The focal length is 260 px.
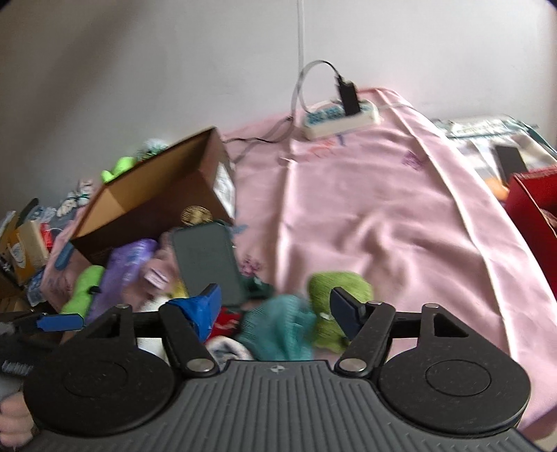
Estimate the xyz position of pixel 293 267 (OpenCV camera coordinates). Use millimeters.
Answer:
(18, 50, 310)

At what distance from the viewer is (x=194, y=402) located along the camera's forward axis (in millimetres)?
43

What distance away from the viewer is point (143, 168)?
1.712ft

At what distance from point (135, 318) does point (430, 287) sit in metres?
0.255

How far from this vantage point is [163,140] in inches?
30.04

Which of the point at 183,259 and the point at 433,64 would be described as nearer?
the point at 183,259

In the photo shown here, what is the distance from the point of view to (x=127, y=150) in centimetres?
78.0

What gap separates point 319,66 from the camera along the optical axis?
0.613m

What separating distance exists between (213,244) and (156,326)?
0.149 m

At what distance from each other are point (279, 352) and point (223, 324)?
3.07 inches

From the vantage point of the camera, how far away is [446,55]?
1.746 feet

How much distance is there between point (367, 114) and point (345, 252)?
33.2cm

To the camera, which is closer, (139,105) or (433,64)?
(433,64)

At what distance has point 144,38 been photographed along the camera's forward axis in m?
0.526

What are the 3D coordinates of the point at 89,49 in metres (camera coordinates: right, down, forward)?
(-0.605, -0.564, 0.512)

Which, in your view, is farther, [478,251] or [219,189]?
[219,189]

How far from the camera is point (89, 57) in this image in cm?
53.0
